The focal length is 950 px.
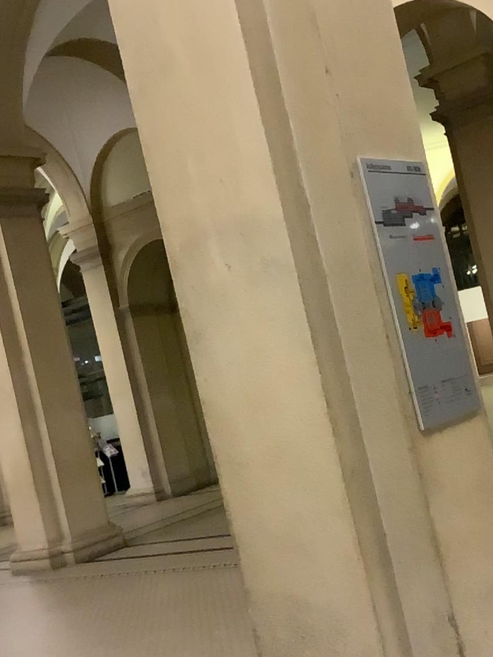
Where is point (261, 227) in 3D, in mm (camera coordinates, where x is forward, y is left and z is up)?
(3031, -49, 322)

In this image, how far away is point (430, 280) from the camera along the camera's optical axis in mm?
3186

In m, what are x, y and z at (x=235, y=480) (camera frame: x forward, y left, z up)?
(3.21, 0.04, -0.52)

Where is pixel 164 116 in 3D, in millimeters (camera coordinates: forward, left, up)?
(3237, 278, 716)

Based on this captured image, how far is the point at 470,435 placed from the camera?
10.2ft

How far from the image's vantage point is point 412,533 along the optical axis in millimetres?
2935

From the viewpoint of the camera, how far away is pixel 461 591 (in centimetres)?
294

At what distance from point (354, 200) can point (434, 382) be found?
2.15 ft

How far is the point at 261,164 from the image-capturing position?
3.02 metres

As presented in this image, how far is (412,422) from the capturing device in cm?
301

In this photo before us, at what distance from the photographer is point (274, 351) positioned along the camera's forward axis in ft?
9.96

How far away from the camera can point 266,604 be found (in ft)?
10.4

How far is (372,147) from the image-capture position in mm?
3158
